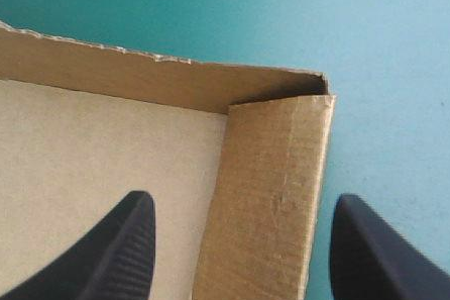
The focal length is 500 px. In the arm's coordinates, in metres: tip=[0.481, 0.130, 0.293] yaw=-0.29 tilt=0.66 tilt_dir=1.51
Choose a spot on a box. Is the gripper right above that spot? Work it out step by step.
Box: at (39, 127)
Spot straight below the gripper: (278, 233)
Offset right in the image ≈ -0.173 m
Offset up in the image ≈ 0.067 m
Image right, in the arm's axes = (cos(yaw), sin(yaw)) = (cos(-0.29), sin(-0.29)) = (0.958, -0.286)
Image up, in the arm's axes = (-sin(yaw), cos(yaw)) = (0.286, 0.958)
Move = offset right × image right + offset up × image up = -0.173 × (0.958, -0.286) + 0.067 × (0.286, 0.958) = (-0.147, 0.114) m
Goal = tip + move = (0.481, 0.130) + (-0.147, 0.114) = (0.334, 0.244) m
Length of the move = √((-0.147)² + 0.114²) = 0.186 m
Lined up (within 0.02 m)? 0.186 ≥ 0.02, so no
